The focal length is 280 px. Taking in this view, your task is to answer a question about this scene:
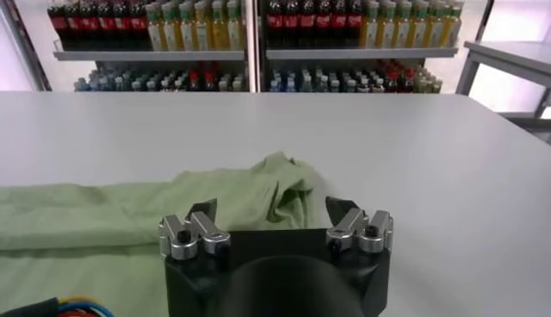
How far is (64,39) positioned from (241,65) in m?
0.804

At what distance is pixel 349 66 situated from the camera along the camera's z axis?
5.013 ft

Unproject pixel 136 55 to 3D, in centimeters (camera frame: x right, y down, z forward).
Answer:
(-63.7, -46.6, 125.6)

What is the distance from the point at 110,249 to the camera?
0.804 feet

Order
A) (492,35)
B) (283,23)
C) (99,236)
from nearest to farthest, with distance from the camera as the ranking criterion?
(99,236) → (283,23) → (492,35)

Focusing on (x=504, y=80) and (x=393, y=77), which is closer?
(x=393, y=77)

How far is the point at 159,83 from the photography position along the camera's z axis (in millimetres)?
1401

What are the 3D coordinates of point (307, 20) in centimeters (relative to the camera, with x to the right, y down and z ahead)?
(12.7, -60.5, 122.1)

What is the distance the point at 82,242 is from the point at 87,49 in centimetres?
135.2

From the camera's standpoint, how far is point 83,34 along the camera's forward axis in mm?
1238

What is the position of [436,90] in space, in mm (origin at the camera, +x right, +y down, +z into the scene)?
(732, -323, 1301)

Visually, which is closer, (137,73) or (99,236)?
(99,236)

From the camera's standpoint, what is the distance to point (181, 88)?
1.356m

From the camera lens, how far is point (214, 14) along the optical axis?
1.228 metres

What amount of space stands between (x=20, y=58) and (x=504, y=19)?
117.06 inches

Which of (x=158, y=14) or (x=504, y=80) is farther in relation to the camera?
(x=504, y=80)

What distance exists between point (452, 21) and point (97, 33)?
1534 millimetres

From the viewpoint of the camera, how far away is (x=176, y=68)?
1517mm

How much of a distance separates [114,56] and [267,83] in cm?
69.6

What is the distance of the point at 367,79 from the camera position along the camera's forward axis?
52.16 inches

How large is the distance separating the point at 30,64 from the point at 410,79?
230.8cm

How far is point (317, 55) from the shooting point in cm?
125.3

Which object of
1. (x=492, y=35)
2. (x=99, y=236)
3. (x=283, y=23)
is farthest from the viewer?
(x=492, y=35)
